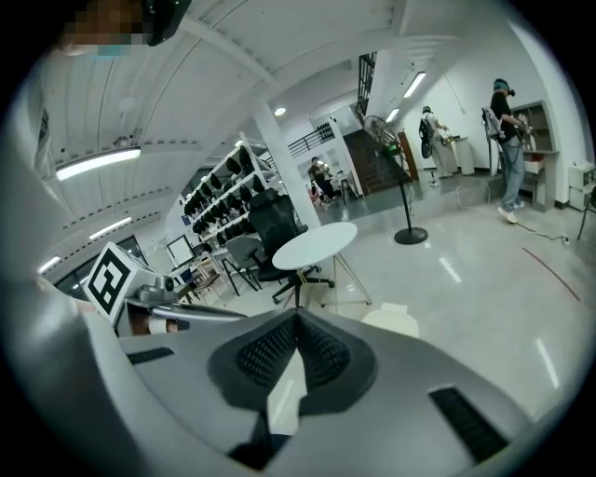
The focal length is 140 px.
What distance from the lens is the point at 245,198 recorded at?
1.694 metres

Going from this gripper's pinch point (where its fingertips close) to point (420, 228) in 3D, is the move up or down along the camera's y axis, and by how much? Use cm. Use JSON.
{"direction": "up", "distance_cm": 18.8}

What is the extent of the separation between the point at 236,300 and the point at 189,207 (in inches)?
73.79

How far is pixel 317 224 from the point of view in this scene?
221.9 centimetres

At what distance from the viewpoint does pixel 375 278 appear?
46.78 inches

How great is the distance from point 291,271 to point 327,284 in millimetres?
487

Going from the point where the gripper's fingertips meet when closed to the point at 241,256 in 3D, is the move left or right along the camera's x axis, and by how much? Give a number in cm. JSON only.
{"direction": "left", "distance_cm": 67.6}

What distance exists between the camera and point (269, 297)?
159.5 cm

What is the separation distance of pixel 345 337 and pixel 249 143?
2.024m

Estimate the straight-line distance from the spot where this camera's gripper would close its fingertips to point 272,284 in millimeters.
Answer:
1868

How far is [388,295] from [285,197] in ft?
4.342

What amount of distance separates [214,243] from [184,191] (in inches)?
182.87

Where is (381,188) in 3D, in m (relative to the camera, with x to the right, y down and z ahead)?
(2.169, -1.365, 3.363)

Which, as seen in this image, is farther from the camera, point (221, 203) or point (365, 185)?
point (365, 185)

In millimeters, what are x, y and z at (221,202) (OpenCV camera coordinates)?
(-1186, -551, 1910)

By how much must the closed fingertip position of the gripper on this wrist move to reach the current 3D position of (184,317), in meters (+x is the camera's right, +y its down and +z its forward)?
(-0.112, 0.027, 0.003)

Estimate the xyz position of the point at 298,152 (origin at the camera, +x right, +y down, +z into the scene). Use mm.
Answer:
(-109, -4697, 6883)

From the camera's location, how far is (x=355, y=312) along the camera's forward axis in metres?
0.957

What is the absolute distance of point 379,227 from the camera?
1952 millimetres

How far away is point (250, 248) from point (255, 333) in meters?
1.533

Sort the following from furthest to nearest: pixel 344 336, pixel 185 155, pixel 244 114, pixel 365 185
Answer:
1. pixel 365 185
2. pixel 185 155
3. pixel 244 114
4. pixel 344 336

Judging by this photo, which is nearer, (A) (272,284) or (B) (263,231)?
(B) (263,231)

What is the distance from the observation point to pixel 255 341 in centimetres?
7.1

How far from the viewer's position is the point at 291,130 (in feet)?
21.672

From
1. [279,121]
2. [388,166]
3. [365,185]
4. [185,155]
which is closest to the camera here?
[388,166]

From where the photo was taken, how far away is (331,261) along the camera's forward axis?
1790 mm
